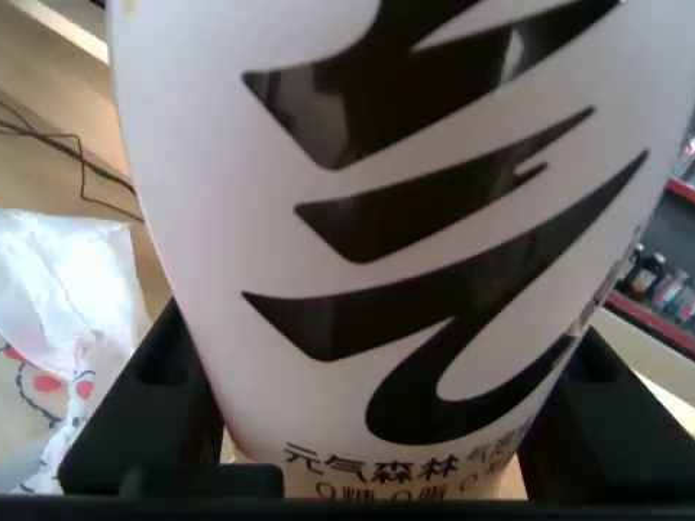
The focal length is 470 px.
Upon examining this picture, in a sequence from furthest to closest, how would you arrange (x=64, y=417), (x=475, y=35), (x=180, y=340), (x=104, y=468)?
(x=64, y=417) > (x=180, y=340) > (x=104, y=468) > (x=475, y=35)

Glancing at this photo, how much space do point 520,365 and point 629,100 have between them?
0.035 meters

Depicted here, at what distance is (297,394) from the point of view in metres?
0.066

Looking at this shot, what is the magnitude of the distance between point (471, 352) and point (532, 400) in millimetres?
20

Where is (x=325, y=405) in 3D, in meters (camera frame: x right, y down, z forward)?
(-0.003, 0.020, 0.066)

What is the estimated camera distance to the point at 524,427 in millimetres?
81

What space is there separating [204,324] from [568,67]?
0.174ft

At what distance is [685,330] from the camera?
1.622 m

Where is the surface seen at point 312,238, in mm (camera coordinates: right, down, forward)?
(-4, -2, 51)

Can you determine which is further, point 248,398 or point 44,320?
point 44,320

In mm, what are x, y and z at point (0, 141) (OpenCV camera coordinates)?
(-393, -135, 517)

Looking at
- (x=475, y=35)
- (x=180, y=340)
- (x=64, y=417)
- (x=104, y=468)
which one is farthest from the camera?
(x=64, y=417)

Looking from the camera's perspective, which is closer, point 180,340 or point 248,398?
point 248,398

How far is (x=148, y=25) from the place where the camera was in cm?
4.6

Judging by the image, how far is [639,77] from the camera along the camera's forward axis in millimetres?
47

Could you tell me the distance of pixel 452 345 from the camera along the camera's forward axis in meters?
0.060

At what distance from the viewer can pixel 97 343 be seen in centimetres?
28.7

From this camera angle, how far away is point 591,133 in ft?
0.158

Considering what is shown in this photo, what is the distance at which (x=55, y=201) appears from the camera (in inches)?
18.45

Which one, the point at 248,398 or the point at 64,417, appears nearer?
the point at 248,398

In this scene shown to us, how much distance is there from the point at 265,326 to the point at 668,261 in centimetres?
209.5

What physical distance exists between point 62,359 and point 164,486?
0.281 m

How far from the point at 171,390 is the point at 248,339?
0.086 feet
